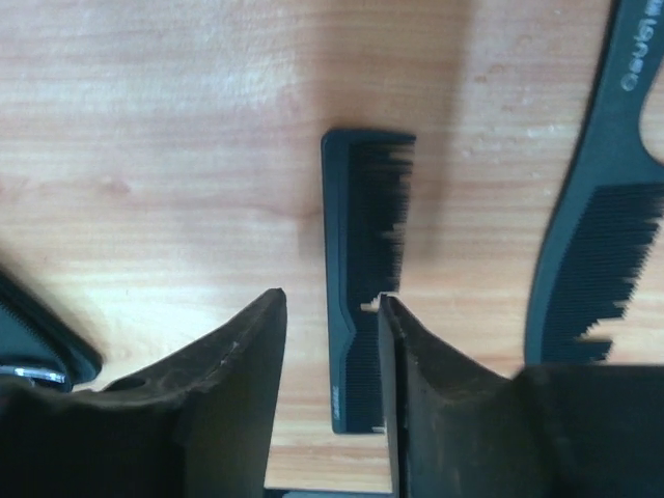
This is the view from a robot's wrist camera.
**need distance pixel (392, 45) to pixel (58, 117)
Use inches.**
3.9 inches

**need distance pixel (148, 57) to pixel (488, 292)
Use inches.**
5.3 inches

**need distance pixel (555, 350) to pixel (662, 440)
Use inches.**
6.8 inches

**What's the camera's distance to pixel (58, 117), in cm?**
13.3 centimeters

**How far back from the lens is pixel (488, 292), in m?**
0.166 meters

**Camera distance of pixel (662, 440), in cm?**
3.0 centimeters

